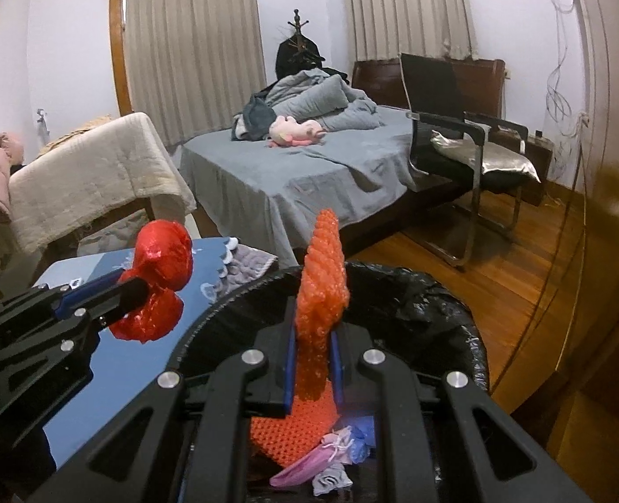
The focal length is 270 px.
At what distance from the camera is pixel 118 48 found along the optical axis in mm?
1539

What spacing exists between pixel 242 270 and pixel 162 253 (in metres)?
0.399

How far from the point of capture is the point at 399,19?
5.905 ft

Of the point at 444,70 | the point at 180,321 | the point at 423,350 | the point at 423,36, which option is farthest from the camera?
the point at 423,36

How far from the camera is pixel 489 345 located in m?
0.746

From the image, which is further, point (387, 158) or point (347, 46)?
point (347, 46)

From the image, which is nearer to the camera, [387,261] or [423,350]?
[423,350]

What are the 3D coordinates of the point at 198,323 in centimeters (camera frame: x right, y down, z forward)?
(-14.0, 9.2, 31.7)

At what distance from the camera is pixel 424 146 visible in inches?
44.51

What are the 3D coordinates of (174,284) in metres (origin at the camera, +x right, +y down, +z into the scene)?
(-0.083, 0.021, 0.152)

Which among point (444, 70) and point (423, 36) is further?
point (423, 36)

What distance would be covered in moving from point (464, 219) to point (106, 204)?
1.713m

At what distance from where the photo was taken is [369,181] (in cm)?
109.6

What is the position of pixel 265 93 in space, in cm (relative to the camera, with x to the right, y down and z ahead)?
(-32.9, -115.1, 173.2)

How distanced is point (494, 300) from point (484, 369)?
3.006 ft

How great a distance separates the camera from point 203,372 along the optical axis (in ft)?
0.939

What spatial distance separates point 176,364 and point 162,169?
647 millimetres

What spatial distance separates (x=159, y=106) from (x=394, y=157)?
2.289 metres

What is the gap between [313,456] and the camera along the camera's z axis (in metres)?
0.251

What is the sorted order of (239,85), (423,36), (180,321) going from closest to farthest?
(180,321) → (423,36) → (239,85)

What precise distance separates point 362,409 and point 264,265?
0.506 meters

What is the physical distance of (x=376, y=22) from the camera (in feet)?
6.572

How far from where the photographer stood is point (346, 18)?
2280mm
